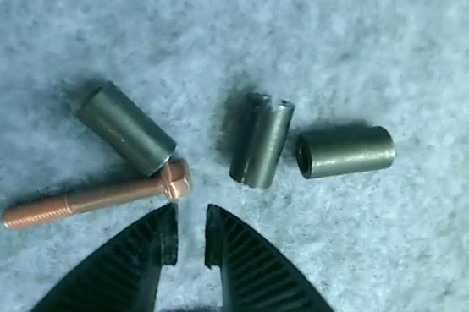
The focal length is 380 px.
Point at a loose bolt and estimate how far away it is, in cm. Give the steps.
Location: (96, 195)
Opposite edges: (6, 227), (189, 174)
Span in pixels = √((189 - 6)² + (227 - 174)²) = 191 px
Real span ≈ 7.4 cm
Depth = focal length × real span / span in pixels = 380 × 7.4 / 191 = 14.7 cm
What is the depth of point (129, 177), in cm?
15.4
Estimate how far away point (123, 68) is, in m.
0.14
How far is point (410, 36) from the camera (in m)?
0.15
